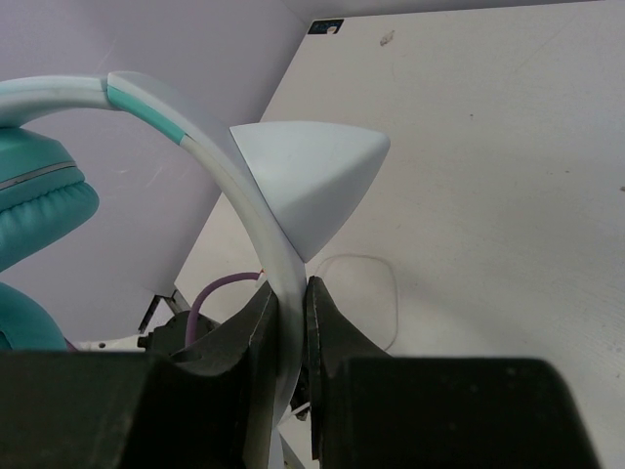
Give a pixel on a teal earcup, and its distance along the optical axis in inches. <39, 200>, 4.3 in
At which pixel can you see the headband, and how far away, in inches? <256, 234>, 4.3 in
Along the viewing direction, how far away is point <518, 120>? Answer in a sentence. The distance from the camera to point <518, 120> is 18.7 in.
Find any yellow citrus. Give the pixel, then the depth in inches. No yellow citrus in view, so I can't say.
